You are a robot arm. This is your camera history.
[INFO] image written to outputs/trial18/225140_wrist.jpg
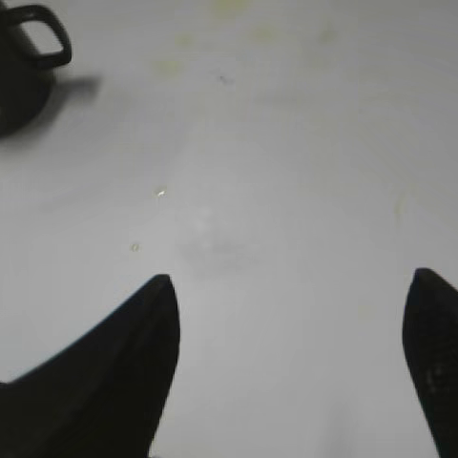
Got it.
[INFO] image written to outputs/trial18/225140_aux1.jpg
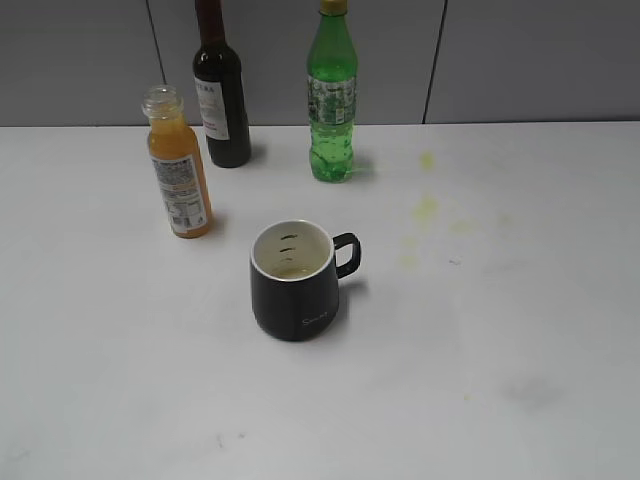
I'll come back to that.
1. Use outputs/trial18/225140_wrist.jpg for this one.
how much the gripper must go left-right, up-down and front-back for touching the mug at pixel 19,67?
7.9 inches left, then 1.0 inches up, then 10.7 inches forward.
